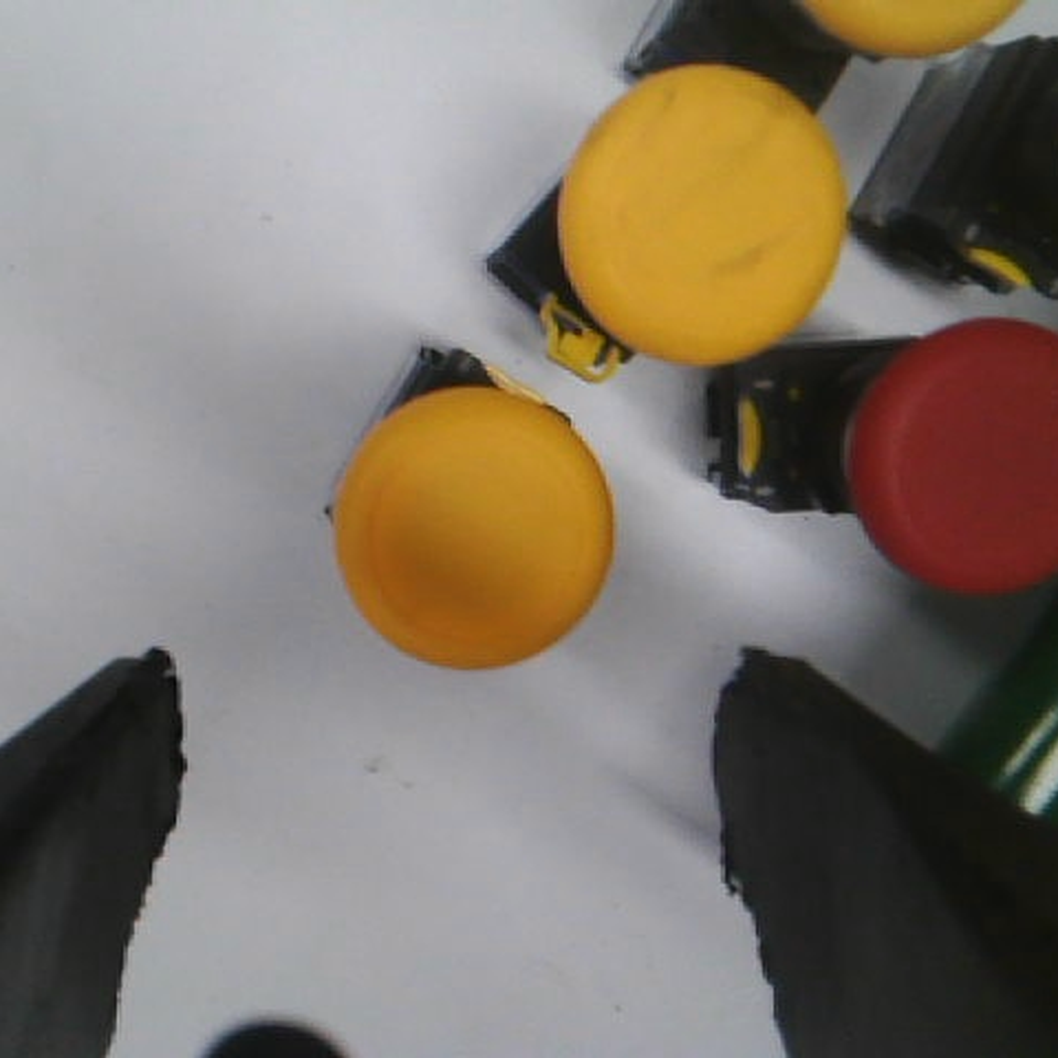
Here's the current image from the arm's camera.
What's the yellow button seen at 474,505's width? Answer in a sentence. A grasp on the yellow button seen at 474,505 requires a jaw opening of about 3.7 centimeters.
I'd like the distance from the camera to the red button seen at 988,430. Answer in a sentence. Looking through the camera, the red button seen at 988,430 is about 14.8 centimeters away.
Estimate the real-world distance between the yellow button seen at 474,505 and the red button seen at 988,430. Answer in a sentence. The real-world distance between the yellow button seen at 474,505 and the red button seen at 988,430 is approximately 7.1 centimeters.
